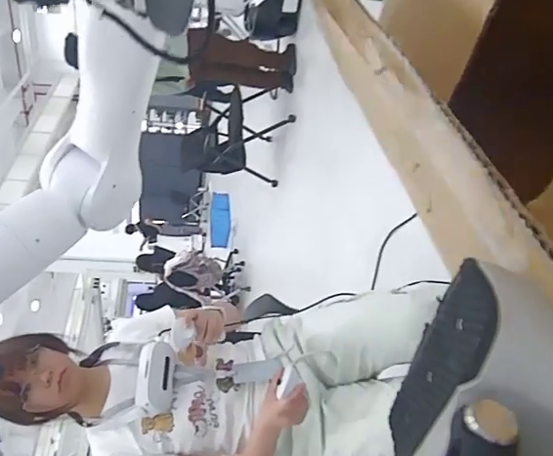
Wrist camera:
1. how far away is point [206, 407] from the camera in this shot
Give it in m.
0.953 m
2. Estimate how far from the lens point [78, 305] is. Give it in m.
5.684 m
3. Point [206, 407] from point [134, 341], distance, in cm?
25.1 cm
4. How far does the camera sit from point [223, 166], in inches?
137.2 in
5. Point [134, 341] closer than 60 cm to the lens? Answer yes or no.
No
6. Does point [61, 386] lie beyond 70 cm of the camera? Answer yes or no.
Yes
